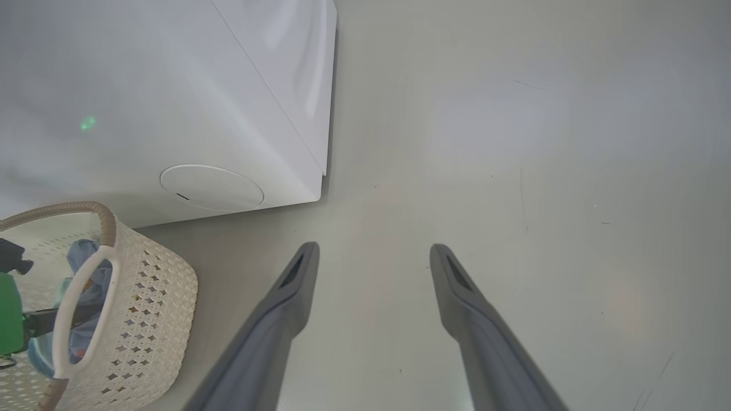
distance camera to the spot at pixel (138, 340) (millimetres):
260
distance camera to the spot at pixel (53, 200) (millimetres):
322
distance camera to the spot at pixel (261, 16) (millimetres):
251
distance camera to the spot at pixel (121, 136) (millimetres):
228
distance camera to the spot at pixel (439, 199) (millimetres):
326
